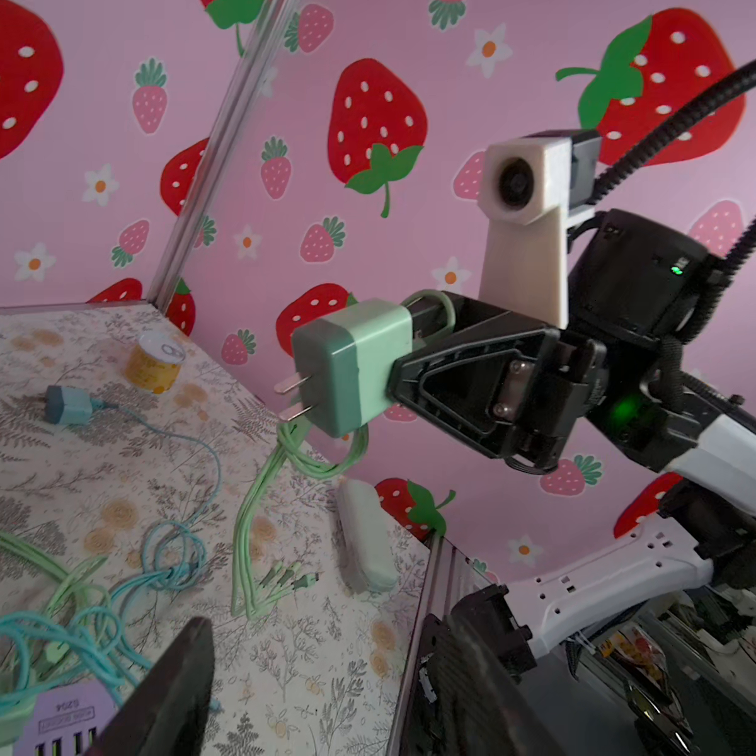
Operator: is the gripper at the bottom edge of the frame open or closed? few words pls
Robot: open, fingers apart
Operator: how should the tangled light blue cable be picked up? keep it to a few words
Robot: slowly, so it doesn't snag
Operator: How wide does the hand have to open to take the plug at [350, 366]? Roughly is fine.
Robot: Roughly 5 centimetres.
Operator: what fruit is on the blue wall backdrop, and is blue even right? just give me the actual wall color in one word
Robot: pink
